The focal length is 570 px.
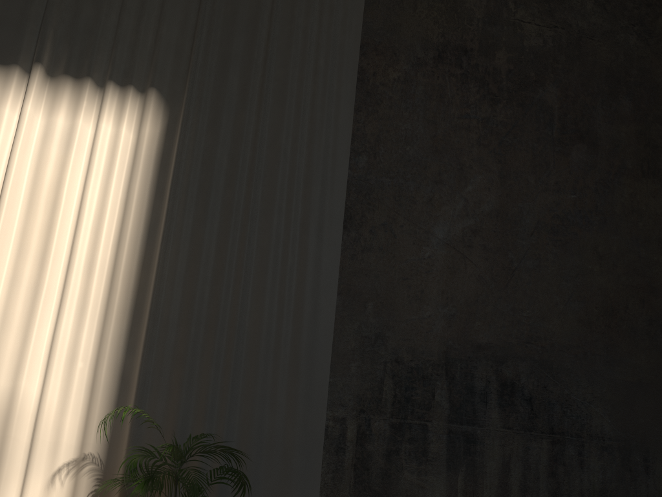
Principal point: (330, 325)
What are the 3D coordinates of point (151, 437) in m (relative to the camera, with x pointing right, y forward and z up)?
(-1.49, 4.72, -0.93)

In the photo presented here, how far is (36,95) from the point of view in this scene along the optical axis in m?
5.14

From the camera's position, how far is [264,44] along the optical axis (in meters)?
5.67

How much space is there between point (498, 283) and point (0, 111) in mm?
4893

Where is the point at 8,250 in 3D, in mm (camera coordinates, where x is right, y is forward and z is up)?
(-2778, 4888, 647)

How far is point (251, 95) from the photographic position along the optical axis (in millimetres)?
5495

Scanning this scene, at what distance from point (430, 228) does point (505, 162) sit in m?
1.17

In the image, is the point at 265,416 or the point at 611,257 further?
the point at 611,257

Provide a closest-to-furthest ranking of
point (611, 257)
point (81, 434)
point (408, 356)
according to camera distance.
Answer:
1. point (81, 434)
2. point (408, 356)
3. point (611, 257)

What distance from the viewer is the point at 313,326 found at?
511cm

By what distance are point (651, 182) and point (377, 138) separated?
3065 mm

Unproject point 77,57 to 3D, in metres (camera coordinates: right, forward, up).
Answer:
(-2.38, 5.33, 2.51)

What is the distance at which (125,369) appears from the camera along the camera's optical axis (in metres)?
4.82

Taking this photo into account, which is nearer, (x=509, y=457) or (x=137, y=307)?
(x=137, y=307)

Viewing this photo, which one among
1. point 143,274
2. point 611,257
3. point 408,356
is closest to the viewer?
point 143,274

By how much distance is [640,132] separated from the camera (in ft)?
20.7

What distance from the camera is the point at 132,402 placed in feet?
15.3

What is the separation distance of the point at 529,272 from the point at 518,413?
143 centimetres

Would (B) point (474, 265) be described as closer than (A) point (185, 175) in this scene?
No

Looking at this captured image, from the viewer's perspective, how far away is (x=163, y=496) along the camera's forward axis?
4.61 m

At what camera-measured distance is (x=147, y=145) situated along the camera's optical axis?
5225 millimetres

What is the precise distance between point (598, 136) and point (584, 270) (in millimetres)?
1587

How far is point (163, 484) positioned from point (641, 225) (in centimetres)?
540
